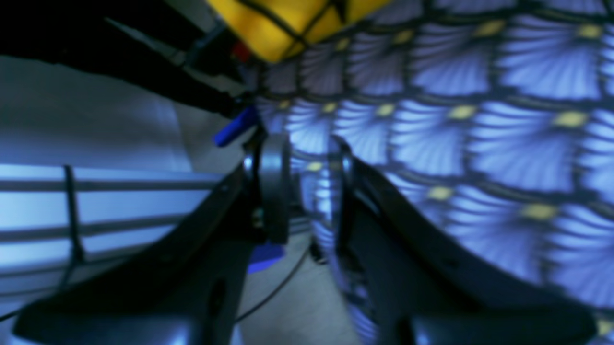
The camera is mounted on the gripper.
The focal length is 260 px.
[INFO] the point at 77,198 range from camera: 6 inches
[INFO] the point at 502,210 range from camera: 3 inches
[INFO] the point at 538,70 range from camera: 3 inches
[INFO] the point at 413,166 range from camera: 4 inches
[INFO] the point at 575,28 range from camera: 3 inches
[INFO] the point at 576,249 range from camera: 3 inches
